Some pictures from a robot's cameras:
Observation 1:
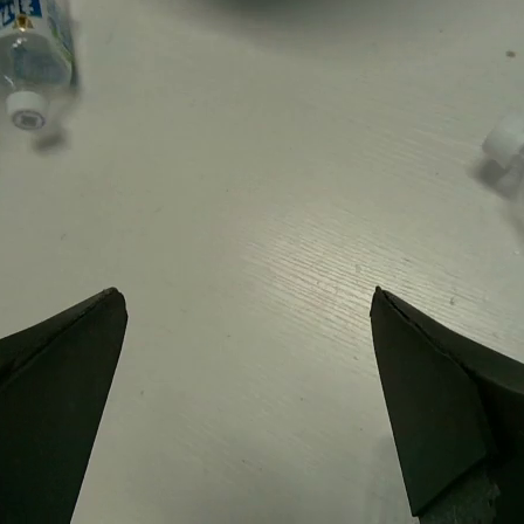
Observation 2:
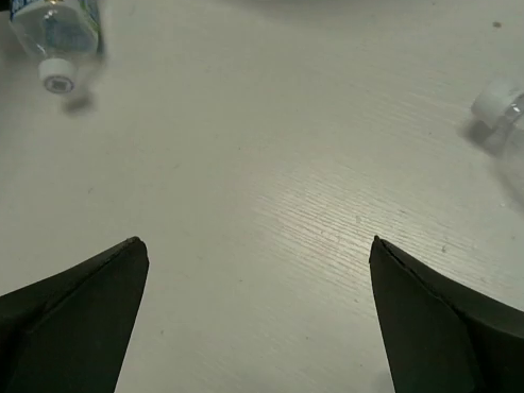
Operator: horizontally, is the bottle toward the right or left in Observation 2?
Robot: left
